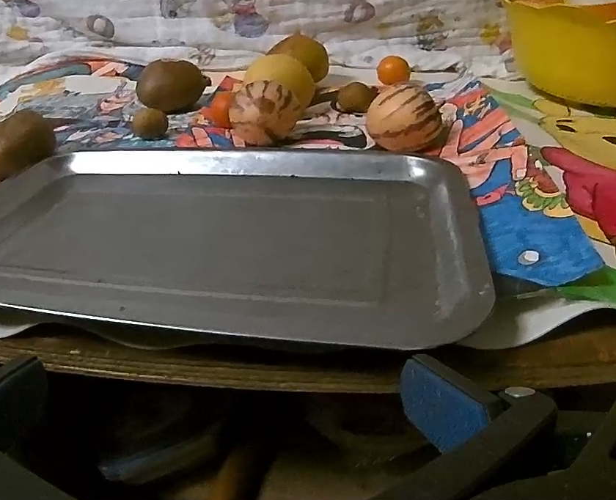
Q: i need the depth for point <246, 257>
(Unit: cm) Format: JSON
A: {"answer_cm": 27.8}
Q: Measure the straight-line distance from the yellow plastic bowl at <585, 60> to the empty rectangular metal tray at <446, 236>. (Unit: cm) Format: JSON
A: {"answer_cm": 31.2}
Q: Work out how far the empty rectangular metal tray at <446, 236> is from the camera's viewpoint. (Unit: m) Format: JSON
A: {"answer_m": 0.269}
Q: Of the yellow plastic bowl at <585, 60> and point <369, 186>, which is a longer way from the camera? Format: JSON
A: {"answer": "yellow plastic bowl at <585, 60>"}
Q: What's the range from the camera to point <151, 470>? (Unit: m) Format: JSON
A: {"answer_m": 0.455}
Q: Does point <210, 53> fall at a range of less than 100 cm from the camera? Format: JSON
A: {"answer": true}
